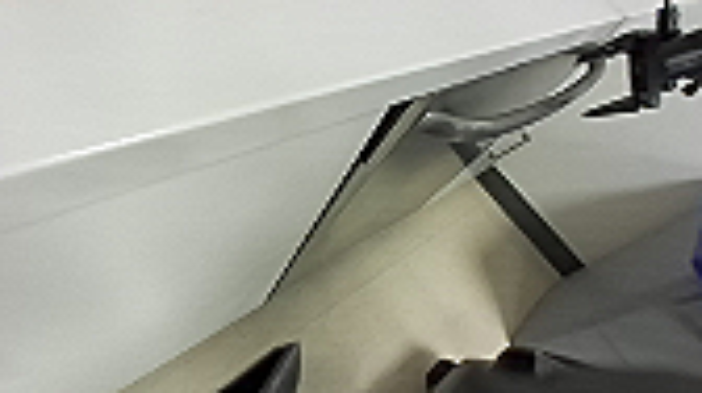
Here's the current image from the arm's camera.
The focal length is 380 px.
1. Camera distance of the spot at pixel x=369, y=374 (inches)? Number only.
41.0
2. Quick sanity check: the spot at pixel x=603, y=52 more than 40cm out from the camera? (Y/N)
Y
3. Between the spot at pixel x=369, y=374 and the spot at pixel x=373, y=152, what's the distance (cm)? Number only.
79.7
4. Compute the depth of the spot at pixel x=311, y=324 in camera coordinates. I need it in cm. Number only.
105.3
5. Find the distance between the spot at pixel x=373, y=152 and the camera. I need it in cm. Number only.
45.6
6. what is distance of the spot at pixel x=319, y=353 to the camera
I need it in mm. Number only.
1021
